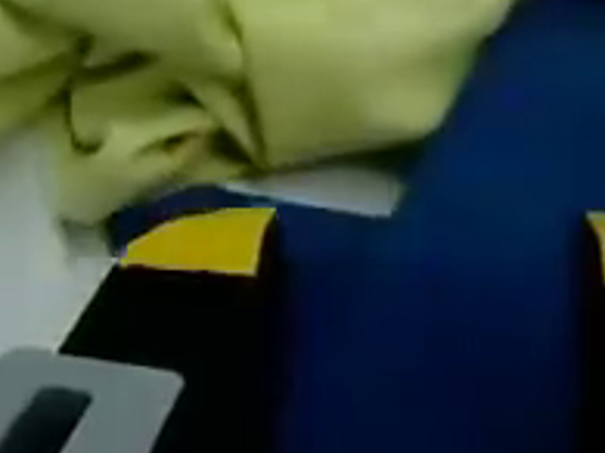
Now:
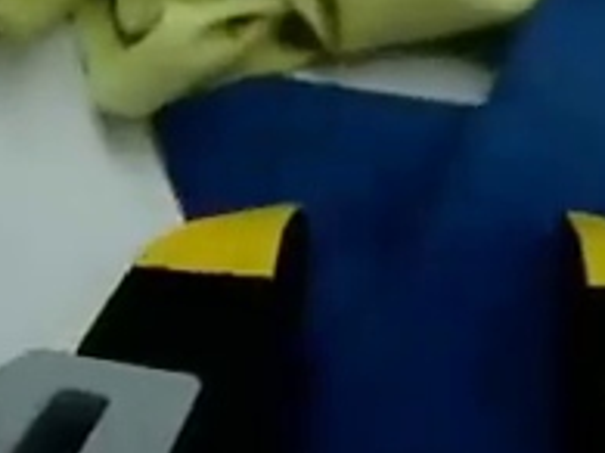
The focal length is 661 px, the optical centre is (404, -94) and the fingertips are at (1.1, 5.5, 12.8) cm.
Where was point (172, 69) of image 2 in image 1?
[119, 182]
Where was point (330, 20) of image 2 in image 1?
[256, 139]
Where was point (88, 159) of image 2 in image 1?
[48, 259]
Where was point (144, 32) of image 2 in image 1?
[96, 144]
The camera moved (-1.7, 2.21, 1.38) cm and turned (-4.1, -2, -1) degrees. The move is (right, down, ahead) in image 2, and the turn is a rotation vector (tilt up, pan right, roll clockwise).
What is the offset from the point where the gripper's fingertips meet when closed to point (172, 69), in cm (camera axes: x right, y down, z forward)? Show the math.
In image 1: (119, 182)
Lens distortion: too large to triangulate
Depth by eye ~ 14.9 cm
Right of the camera ~ -5.6 cm
Down from the camera ~ 4.0 cm
From the fingertips = (right, down, depth) - fingertips = (-5.6, 4.0, 14.9) - (1.1, 5.5, 12.8) = (-6.7, -1.5, 2.1) cm
Between the fingers? no
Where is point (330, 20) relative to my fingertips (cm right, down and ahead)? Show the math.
In image 1: (256, 139)
Lens distortion: too large to triangulate
Depth by eye ~ 16.5 cm
Right of the camera = (x - centre x) * depth / focal length = (330 - 404) * 16.5 / 661 = -1.8 cm
Down from the camera = (y - centre y) * depth / focal length = (20 - (-94)) * 16.5 / 661 = 2.8 cm
From the fingertips = (right, down, depth) - fingertips = (-1.8, 2.8, 16.5) - (1.1, 5.5, 12.8) = (-2.9, -2.7, 3.7) cm
Between the fingers? no
